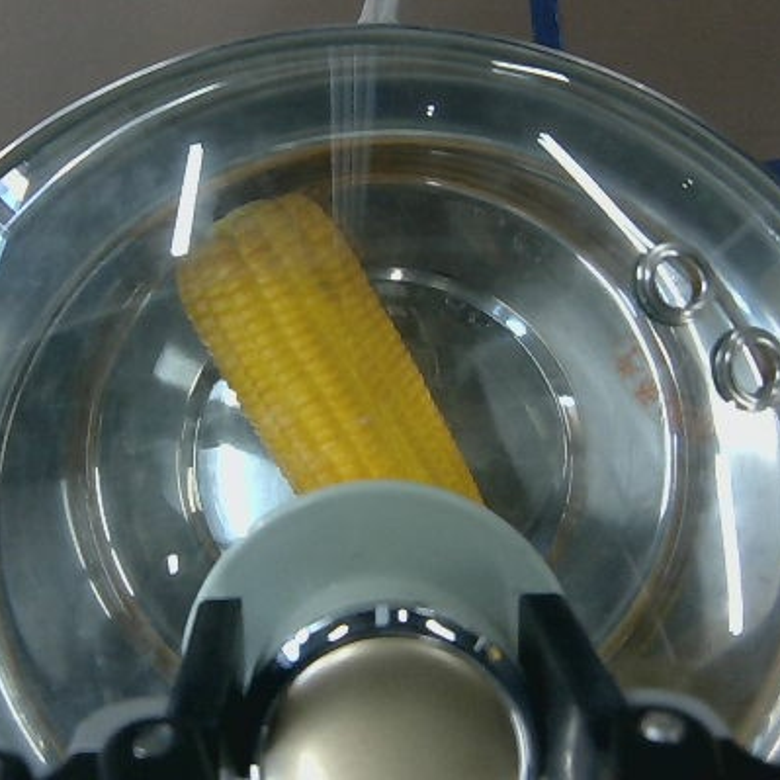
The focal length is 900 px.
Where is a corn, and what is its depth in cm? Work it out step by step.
Location: (282, 305)
Endpoints: (248, 415), (397, 332)
Apparent size = √((397 − 248)² + (415 − 332)²) = 171 px
Real size ≈ 4.9 cm
Depth = focal length × real size / apparent size = 900 × 4.9 / 171 = 25.8 cm
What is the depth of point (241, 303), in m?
0.25
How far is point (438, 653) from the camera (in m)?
0.14
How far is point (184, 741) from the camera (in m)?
0.11
